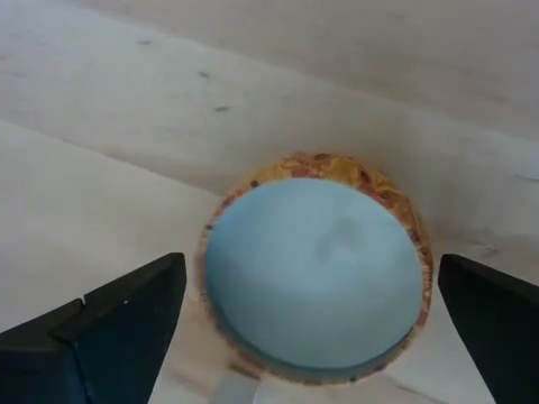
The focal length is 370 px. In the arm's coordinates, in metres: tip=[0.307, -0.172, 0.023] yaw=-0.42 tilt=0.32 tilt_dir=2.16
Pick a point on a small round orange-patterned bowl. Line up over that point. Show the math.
Small round orange-patterned bowl: at (290, 287)
Spot straight below the gripper: (315, 269)
Gap right in the image ≈ -0.007 m
Gap up in the image ≈ -0.005 m
Image right, in the arm's axes = (cos(yaw), sin(yaw)) = (cos(-0.42), sin(-0.42)) = (0.913, -0.408)
Image up, in the arm's axes = (-sin(yaw), cos(yaw)) = (0.408, 0.913)
Move = gap right * image right + gap up * image up = -0.007 * (0.913, -0.408) + (-0.005) * (0.408, 0.913) = (-0.008, -0.002) m
New position = tip + move = (0.307, -0.172) + (-0.008, -0.002) = (0.299, -0.174) m
Length of the move = sqrt((-0.008)^2 + (-0.002)^2) = 0.008 m
Lined up to begin with (within 0.02 m)? 0.008 < 0.02, so yes
